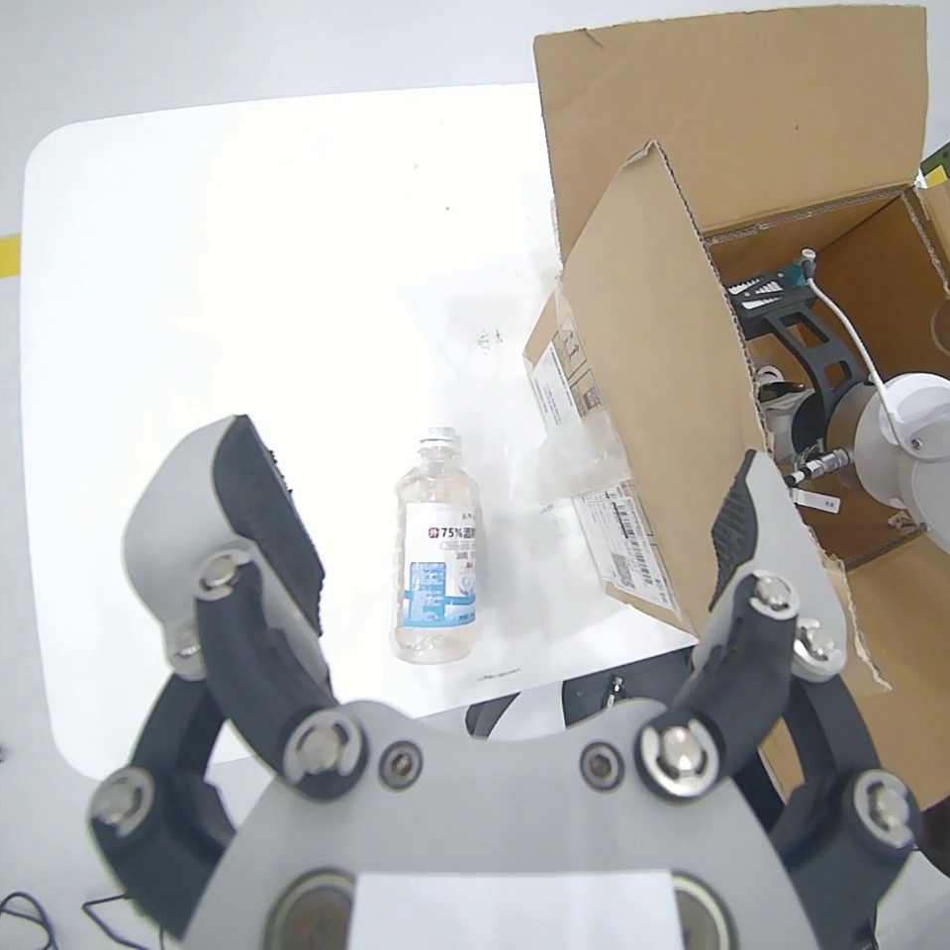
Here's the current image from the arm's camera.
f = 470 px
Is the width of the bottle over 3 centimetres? yes
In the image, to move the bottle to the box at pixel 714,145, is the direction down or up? up
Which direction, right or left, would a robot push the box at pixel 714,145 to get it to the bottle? left
